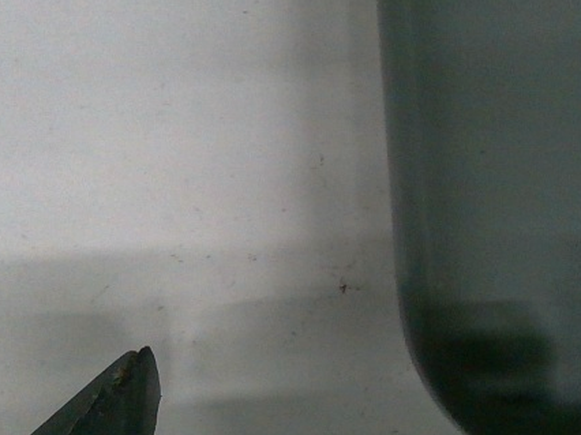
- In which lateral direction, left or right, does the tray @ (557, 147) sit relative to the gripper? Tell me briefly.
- Going by the photo, right.
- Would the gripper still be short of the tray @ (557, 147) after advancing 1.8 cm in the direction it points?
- Yes
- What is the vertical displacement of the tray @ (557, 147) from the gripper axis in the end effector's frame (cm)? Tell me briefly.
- Just 2.6 cm up.
